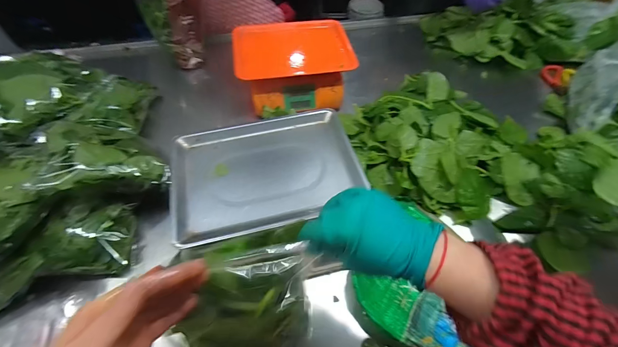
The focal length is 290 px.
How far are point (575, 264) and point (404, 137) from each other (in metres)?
0.40

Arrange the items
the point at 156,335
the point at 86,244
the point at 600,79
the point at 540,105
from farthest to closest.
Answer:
the point at 540,105
the point at 600,79
the point at 86,244
the point at 156,335

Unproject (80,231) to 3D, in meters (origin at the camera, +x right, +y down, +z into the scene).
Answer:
(-0.392, 0.099, 0.489)

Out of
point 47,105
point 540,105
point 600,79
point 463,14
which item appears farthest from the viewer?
point 463,14

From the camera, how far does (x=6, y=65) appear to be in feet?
1.87

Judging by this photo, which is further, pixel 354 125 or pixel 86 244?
pixel 354 125

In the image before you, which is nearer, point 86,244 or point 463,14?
point 86,244

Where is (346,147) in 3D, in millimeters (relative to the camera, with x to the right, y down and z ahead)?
(74, -51, 555)

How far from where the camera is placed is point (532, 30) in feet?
2.77

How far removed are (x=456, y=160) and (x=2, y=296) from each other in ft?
2.74

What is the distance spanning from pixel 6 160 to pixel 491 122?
101.8 cm

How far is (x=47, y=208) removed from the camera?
1.576ft

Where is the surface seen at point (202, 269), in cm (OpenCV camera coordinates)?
(-10.0, 9.0, 26.7)

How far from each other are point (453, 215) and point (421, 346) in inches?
10.85

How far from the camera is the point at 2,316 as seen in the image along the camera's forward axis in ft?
1.54

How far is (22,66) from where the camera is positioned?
1.924 ft

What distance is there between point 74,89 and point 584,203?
1111 millimetres

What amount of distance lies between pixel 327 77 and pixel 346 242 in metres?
0.54

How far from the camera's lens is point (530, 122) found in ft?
2.61

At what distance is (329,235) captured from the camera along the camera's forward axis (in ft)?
0.86

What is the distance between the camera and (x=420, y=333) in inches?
17.87

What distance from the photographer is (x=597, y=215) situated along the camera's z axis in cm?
58.0

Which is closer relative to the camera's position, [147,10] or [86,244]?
[86,244]
